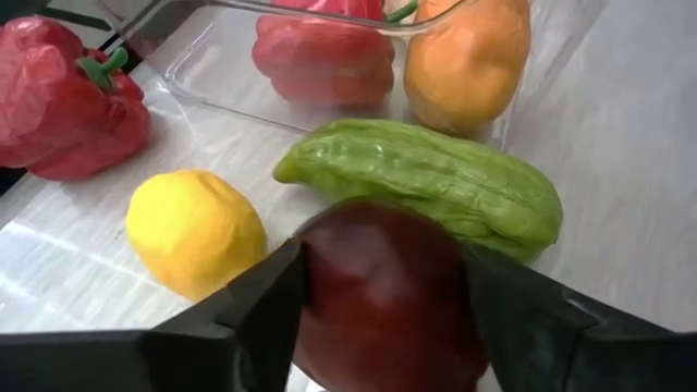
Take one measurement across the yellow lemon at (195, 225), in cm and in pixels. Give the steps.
Actual size ≈ 4.4 cm
Opposite edges: (143, 262), (241, 194)
Size in pixels = √((241 − 143)² + (262 − 194)²) = 119 px
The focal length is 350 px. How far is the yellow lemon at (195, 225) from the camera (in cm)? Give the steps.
Depth = focal length × actual size ÷ size in pixels = 350 × 4.4 ÷ 119 = 12.9 cm
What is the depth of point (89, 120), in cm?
18.2
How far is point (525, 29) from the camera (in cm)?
14.8
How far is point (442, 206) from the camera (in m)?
0.125
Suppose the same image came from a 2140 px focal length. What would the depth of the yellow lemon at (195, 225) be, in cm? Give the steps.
Depth = focal length × actual size ÷ size in pixels = 2140 × 4.4 ÷ 119 = 79.1 cm
